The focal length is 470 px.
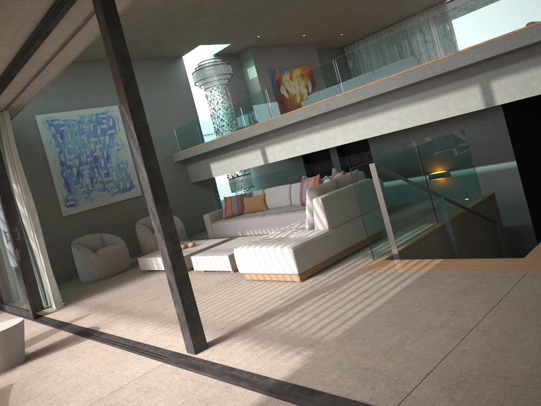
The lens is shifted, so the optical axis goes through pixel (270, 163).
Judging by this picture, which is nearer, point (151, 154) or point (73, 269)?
point (151, 154)

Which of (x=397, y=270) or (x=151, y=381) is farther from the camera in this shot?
(x=397, y=270)

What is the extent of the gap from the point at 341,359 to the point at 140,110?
2.27 metres

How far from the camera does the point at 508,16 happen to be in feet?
17.8

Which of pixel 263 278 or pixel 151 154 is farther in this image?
pixel 263 278

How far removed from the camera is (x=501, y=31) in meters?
5.53

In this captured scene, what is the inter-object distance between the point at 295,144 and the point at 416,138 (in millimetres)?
2215

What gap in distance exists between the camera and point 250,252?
5.14 meters

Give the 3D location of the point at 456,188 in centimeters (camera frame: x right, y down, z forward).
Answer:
(246, 33, 619)

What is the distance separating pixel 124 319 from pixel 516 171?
6158mm

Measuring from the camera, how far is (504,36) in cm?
531

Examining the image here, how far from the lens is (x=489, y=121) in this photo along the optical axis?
7.54m

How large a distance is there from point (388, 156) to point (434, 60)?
1.59 m

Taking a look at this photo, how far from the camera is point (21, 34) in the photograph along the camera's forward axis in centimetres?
421

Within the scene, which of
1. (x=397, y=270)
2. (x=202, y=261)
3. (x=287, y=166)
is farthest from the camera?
(x=287, y=166)

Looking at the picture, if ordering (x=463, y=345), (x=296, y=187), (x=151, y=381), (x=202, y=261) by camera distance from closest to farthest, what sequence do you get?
1. (x=463, y=345)
2. (x=151, y=381)
3. (x=202, y=261)
4. (x=296, y=187)

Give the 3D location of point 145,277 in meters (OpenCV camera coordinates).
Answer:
(-1.95, 1.77, 7.25)

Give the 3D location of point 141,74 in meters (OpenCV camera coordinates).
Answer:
(-2.99, -2.08, 10.84)

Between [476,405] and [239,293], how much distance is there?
123 inches

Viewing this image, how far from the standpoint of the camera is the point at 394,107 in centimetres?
685

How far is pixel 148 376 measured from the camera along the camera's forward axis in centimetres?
342

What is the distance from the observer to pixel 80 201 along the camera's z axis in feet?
30.9

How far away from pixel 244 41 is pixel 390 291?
30.0 feet
